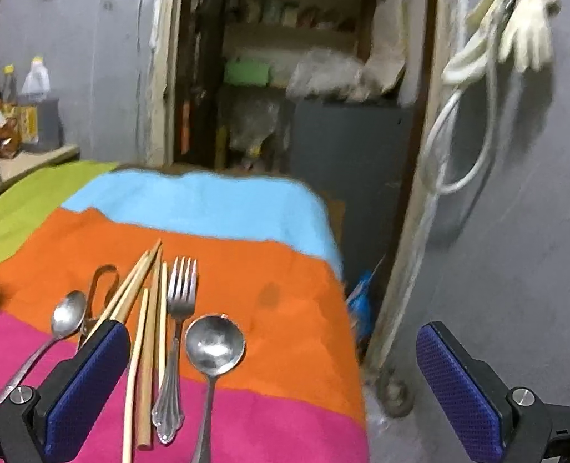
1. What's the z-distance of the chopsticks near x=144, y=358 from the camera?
20.8 cm.
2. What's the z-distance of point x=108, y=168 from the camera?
56.2 cm.
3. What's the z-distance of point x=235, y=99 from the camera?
192.0 cm.
